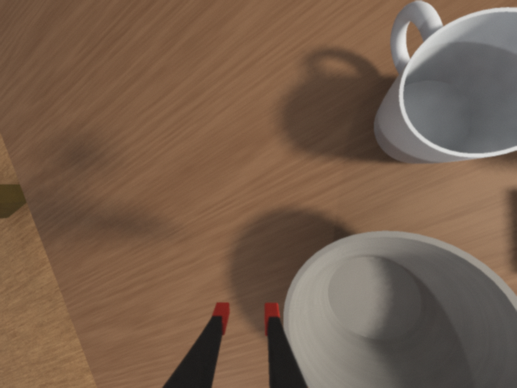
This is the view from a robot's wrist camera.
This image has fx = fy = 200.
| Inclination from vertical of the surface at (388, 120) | 2 degrees |
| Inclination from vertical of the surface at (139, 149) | 90 degrees |
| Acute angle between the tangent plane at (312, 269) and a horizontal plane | 59 degrees |
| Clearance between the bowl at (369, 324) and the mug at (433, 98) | 5.0 centimeters |
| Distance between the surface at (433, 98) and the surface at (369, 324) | 21.0 centimeters |
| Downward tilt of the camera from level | 73 degrees |
